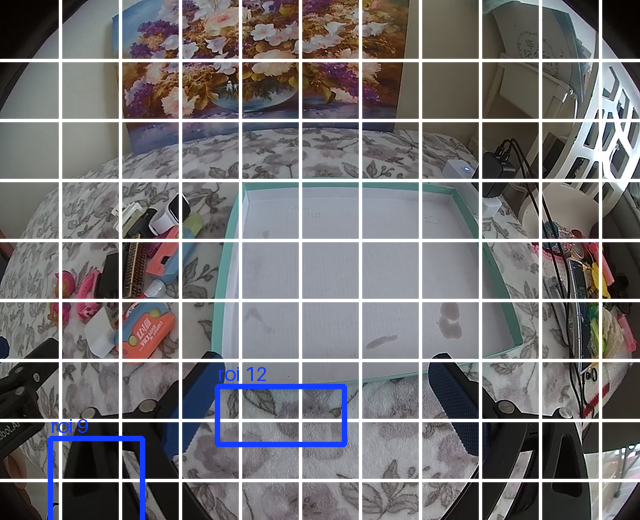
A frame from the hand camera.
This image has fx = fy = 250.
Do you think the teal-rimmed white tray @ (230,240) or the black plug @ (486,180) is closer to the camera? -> The teal-rimmed white tray.
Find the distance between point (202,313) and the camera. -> 22.4 centimetres.
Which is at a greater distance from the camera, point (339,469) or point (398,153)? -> Point (398,153).
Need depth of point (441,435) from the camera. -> 17.3 centimetres.
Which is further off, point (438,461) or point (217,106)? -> Point (217,106).
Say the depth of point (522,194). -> 38.6 centimetres.
